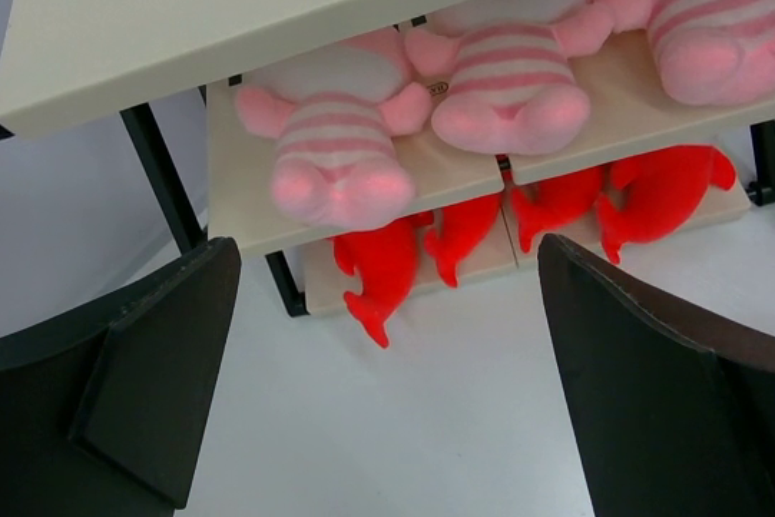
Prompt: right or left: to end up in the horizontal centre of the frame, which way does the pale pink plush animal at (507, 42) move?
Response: left

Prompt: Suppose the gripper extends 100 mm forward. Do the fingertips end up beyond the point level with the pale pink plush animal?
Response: No.

